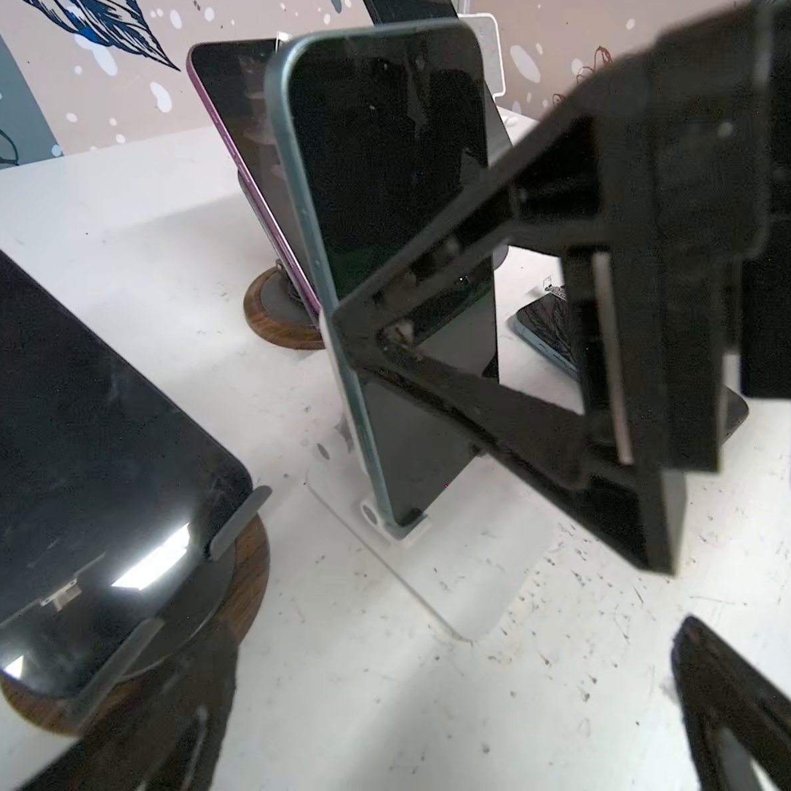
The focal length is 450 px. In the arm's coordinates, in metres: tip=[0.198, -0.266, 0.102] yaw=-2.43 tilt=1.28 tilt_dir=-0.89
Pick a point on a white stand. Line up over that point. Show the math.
White stand: at (469, 552)
Where the gripper would land: (425, 743)
Gap right in the image ≈ 0.018 m
Gap up in the image ≈ 0.062 m
Image right, in the arm's axes = (cos(yaw), sin(yaw)) = (cos(-2.43), sin(-2.43)) = (-0.757, -0.653)
Image up, in the arm's axes = (-sin(yaw), cos(yaw)) = (0.653, -0.757)
Move = gap right * image right + gap up * image up = 0.018 * (-0.757, -0.653) + 0.062 * (0.653, -0.757) = (0.027, -0.059) m
New position = tip + move = (0.198, -0.266) + (0.027, -0.059) = (0.225, -0.325) m
Distance to move = sqrt(0.027^2 + (-0.059)^2) = 0.065 m
Lined up before moving (within 0.02 m)? 0.065 >= 0.02, so no
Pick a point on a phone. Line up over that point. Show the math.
Phone: at (375, 95)
Where the gripper would land: (425, 743)
Gap right in the image ≈ -0.022 m
Gap up in the image ≈ 0.089 m
Image right, in the arm's axes = (cos(yaw), sin(yaw)) = (cos(-2.43), sin(-2.43)) = (-0.757, -0.653)
Image up, in the arm's axes = (-sin(yaw), cos(yaw)) = (0.653, -0.757)
Move = gap right * image right + gap up * image up = -0.022 * (-0.757, -0.653) + 0.089 * (0.653, -0.757) = (0.075, -0.053) m
New position = tip + move = (0.198, -0.266) + (0.075, -0.053) = (0.273, -0.319) m
Distance to move = sqrt(0.075^2 + (-0.053)^2) = 0.092 m
Lined up before moving (within 0.02 m)? 0.092 >= 0.02, so no
